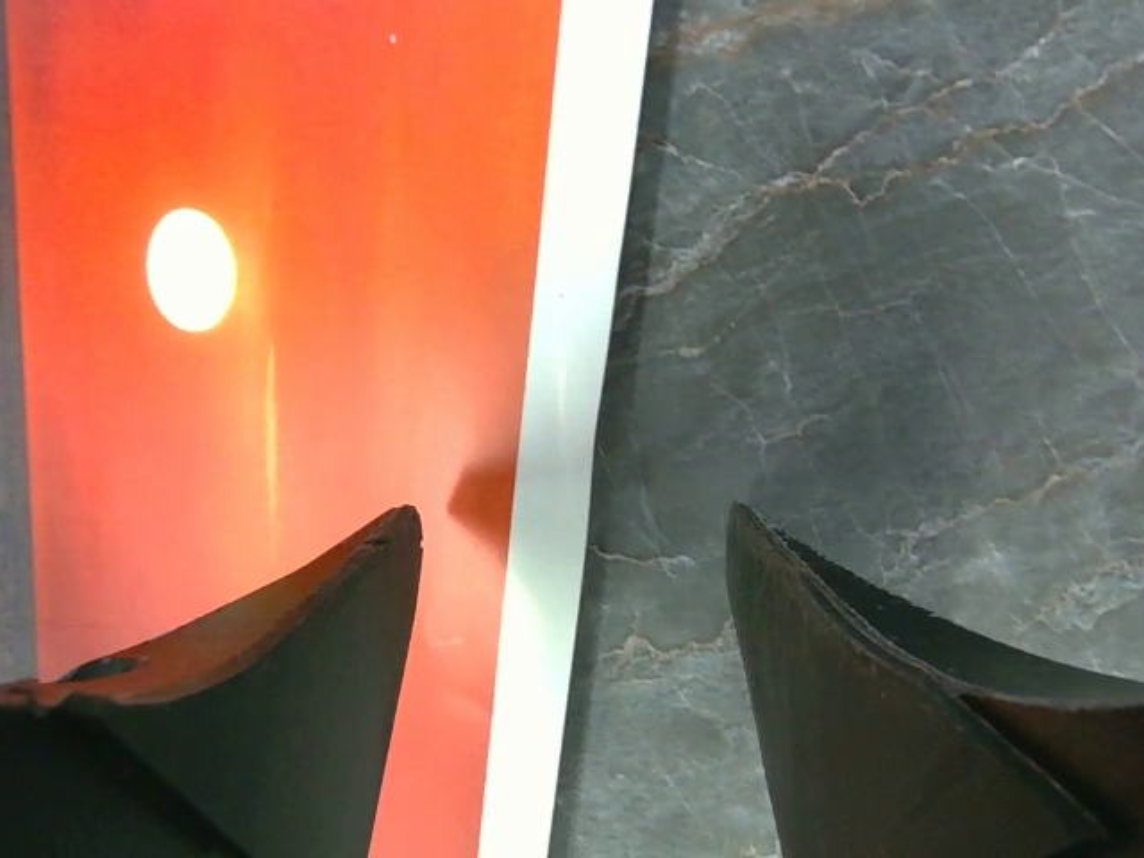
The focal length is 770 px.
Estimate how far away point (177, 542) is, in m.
0.188
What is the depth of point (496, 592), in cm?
16.7
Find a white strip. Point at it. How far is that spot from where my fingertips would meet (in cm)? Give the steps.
Where the fingertips would meet: at (571, 521), depth ≈ 14.9 cm
White strip: at (572, 204), depth ≈ 14.7 cm
Ahead = object depth - fingertip depth = 14.7 - 14.9 = -0.2 cm
Right of the fingertips ≈ 0.0 cm
Down from the fingertips ≈ -6.1 cm
Distance = sqrt(ahead^2 + right^2 + down^2) = sqrt((-0.2)^2 + 0.0^2 + (-6.1)^2) = 6.1 cm
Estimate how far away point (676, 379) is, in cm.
15.0
